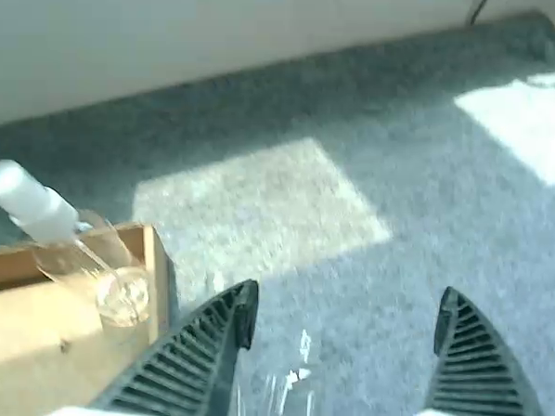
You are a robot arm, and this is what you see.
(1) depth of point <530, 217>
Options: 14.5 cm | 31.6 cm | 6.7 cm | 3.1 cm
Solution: 31.6 cm
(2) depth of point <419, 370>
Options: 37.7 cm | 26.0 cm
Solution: 26.0 cm
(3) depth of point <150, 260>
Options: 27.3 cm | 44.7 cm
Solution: 27.3 cm
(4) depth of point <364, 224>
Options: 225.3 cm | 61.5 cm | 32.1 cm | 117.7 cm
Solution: 32.1 cm
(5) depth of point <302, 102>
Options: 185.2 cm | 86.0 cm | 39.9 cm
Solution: 39.9 cm
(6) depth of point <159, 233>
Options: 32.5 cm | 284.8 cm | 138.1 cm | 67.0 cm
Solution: 32.5 cm
